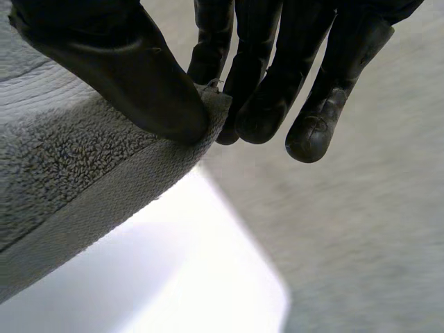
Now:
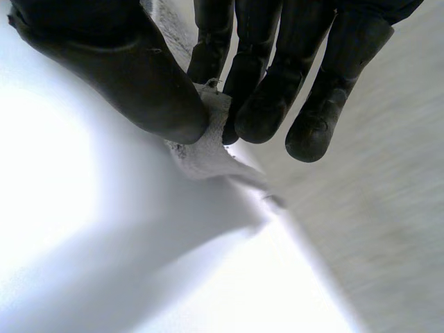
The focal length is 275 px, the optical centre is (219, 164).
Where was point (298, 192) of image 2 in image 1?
[219, 161]
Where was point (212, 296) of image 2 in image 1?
[153, 231]
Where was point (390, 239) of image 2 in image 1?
[278, 190]
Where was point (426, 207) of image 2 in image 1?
[298, 167]
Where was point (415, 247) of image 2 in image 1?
[292, 194]
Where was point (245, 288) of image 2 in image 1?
[176, 226]
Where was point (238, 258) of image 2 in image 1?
[172, 208]
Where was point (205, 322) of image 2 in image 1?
[148, 245]
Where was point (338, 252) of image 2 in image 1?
[247, 201]
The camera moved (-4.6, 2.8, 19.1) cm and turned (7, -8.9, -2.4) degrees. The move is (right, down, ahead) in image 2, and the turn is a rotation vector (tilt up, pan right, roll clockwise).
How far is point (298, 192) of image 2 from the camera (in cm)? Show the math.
Match in image 1: (219, 161)
Lens distortion: small
Without the rotation = (219, 161) rotated by (-7, 8.9, 2.4) degrees = (262, 196)
Shift in x = 262 − 298 = -36 px
Pixels from centre = 262 − 219 = 43 px
Depth = (focal length × move right − pixels from centre × move ahead) / shift = (275 × (-4.6) − 43 × 19.1) / (-36) = (-1265 − 821.3) / (-36) = -2086.3 / (-36) = 58.0 cm
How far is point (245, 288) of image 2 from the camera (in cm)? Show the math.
Match in image 1: (176, 226)
Lens distortion: small
Without the rotation = (176, 226) rotated by (-7, 8.9, 2.4) degrees = (215, 260)
Shift in x = 215 − 245 = -30 px
Pixels from centre = 215 − 219 = -4 px
Depth = (focal length × move right − pixels from centre × move ahead) / shift = (275 × (-4.6) − (-4) × 19.1) / (-30) = (-1265 − (-76.4)) / (-30) = -1188.6 / (-30) = 39.6 cm
